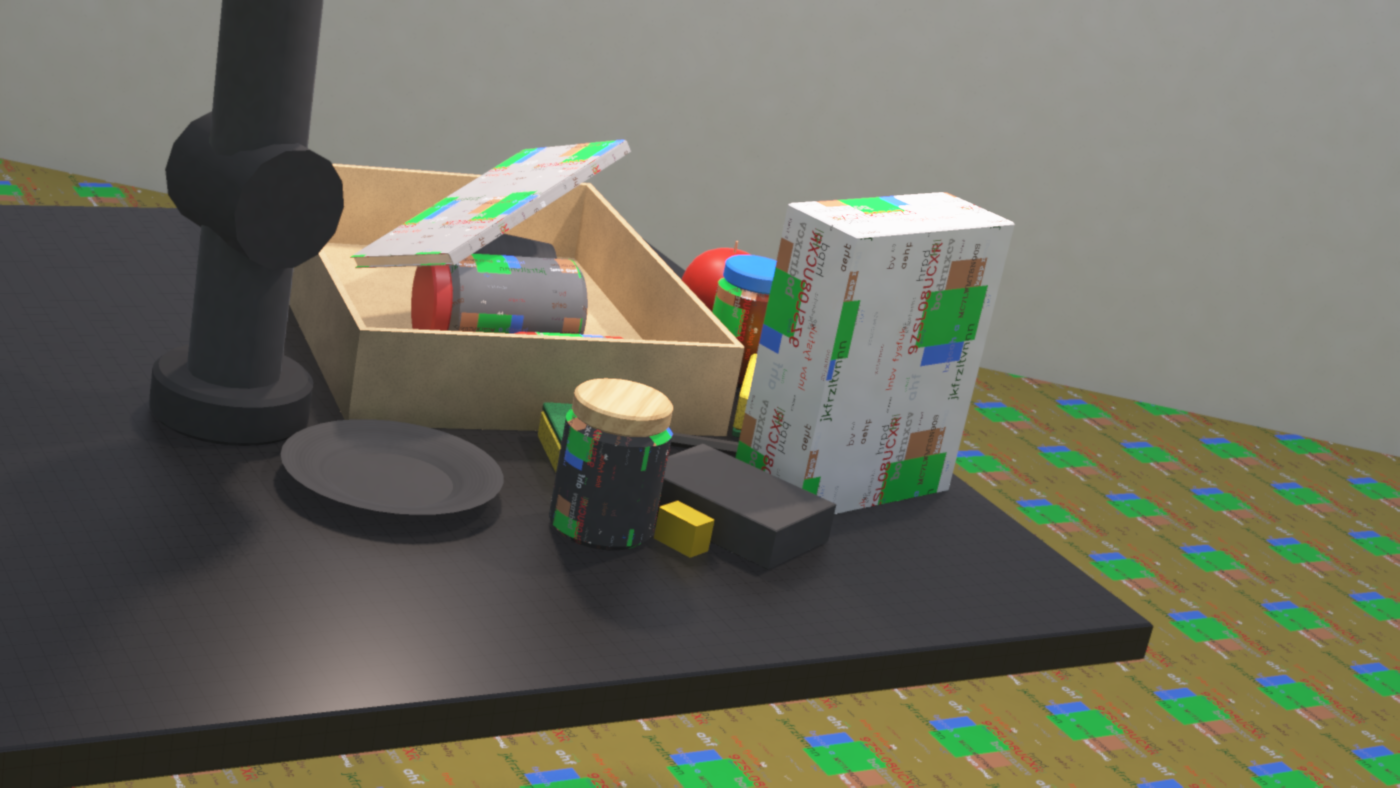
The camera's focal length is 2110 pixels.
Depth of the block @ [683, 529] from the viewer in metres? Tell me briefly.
Maybe 1.43 m.

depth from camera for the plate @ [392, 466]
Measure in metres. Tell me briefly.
1.47 m, roughly.

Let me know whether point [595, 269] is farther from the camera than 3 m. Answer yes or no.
no

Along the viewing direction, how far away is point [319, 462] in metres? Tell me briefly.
Depth: 1.45 m.

